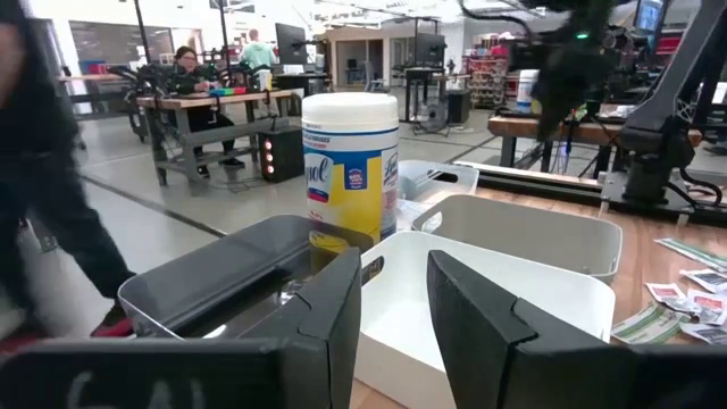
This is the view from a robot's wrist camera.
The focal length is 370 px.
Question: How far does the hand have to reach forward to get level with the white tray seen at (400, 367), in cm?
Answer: 11.2 cm or so.

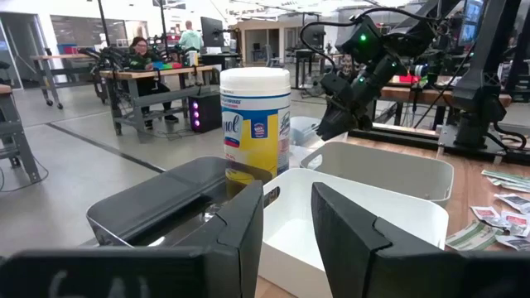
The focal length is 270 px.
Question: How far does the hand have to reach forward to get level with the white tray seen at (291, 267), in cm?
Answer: 11.2 cm or so.

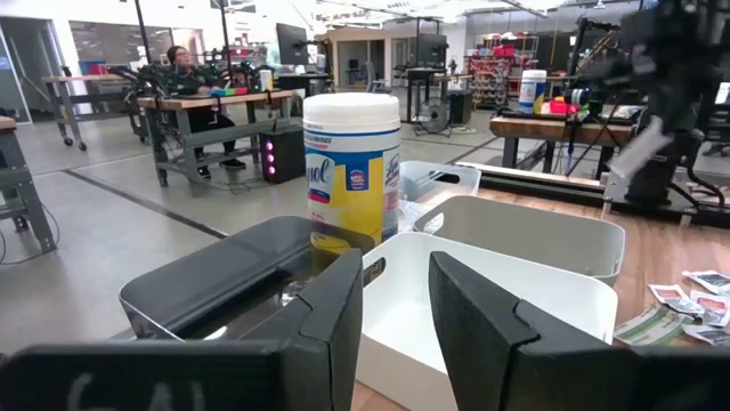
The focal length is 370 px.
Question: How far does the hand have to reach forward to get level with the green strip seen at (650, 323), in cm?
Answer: 20.8 cm or so.

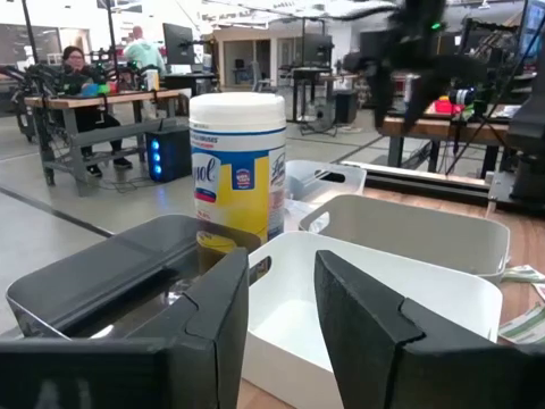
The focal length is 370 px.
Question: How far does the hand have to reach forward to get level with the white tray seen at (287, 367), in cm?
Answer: 11.2 cm or so.

